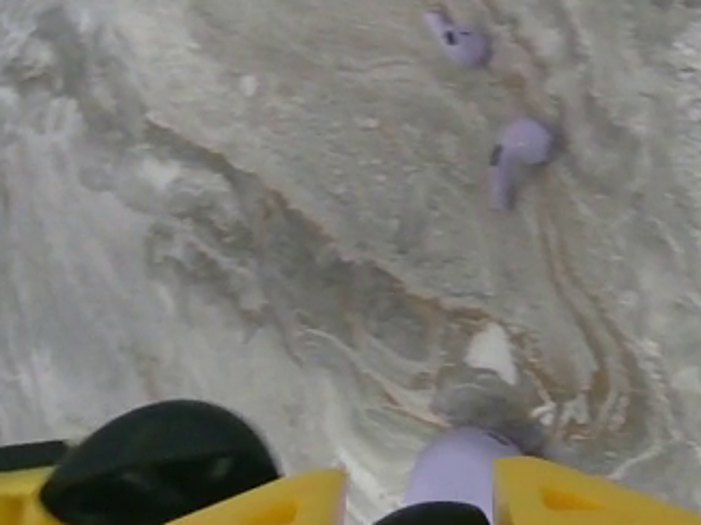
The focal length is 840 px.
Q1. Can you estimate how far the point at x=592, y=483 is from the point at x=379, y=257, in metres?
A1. 0.242 m

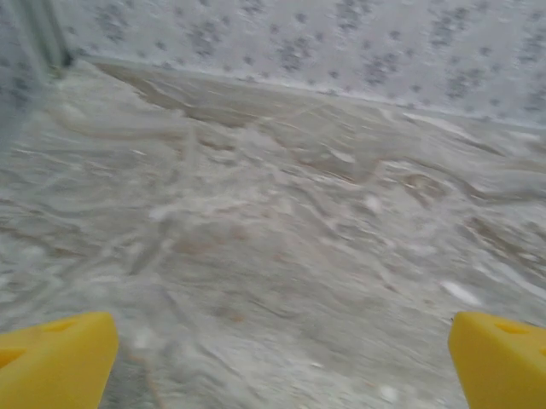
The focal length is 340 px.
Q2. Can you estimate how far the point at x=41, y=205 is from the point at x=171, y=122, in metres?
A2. 0.153 m

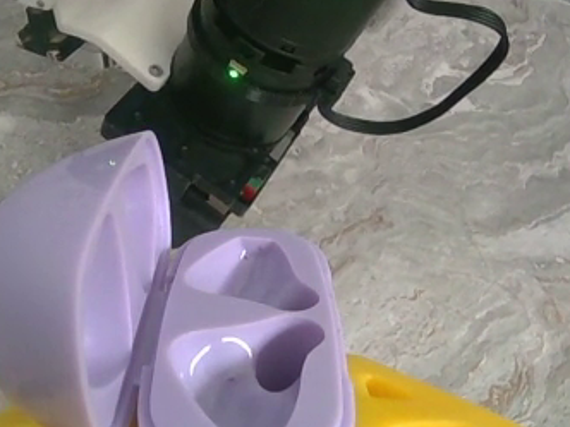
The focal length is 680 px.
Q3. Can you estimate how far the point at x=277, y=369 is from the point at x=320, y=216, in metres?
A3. 0.319 m

